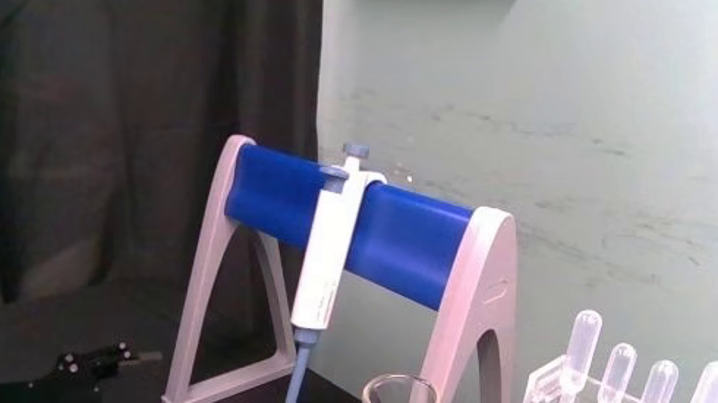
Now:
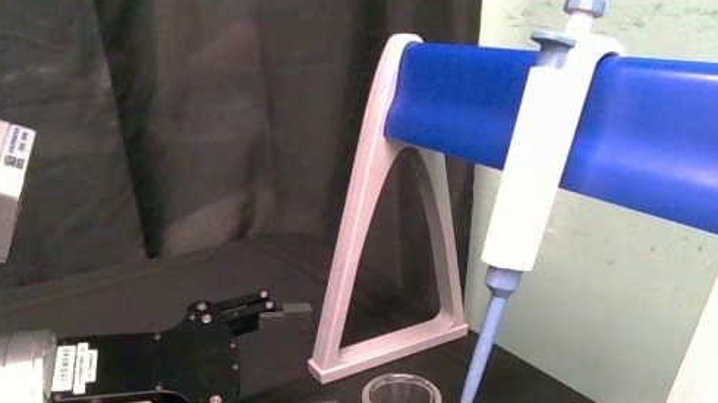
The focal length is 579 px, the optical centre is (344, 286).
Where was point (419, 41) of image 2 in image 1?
[253, 143]
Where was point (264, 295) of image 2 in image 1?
[123, 346]
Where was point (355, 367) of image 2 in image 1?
[202, 401]
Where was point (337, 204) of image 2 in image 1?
[191, 252]
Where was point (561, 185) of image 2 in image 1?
[346, 268]
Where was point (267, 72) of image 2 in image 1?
[126, 135]
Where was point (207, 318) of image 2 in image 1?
[74, 368]
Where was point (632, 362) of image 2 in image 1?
hidden
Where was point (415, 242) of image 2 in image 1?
[263, 285]
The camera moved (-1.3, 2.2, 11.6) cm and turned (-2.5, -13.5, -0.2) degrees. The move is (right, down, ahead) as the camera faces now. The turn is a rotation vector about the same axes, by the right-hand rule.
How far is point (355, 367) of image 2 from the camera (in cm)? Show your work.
Same point in image 1: (202, 401)
Lens distortion: small
With the camera's turn undone = (202, 401) rotated by (2.5, 13.5, 0.2) degrees = (341, 372)
Shift in x = 341 - 355 = -14 px
Pixels from centre = 341 - 344 = -3 px
Depth = (focal length * move right - pixels from centre * move ahead) / shift = (579 * (-1.3) - (-3) * 11.6) / (-14) = (-752.7 - (-34.8)) / (-14) = -717.9 / (-14) = 51.3 cm
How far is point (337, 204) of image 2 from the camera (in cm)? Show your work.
Same point in image 1: (191, 252)
Lens distortion: small
With the camera's turn undone = (191, 252) rotated by (2.5, 13.5, 0.2) degrees = (331, 228)
Shift in y = 228 - 204 = 24 px
Pixels from centre = 228 - 286 = -58 px
Depth = (focal length * move down - pixels from centre * move ahead) / shift = (579 * 2.2 - (-58) * 11.6) / 24 = (1273.8 - (-672.8)) / 24 = 1946.6 / 24 = 81.1 cm
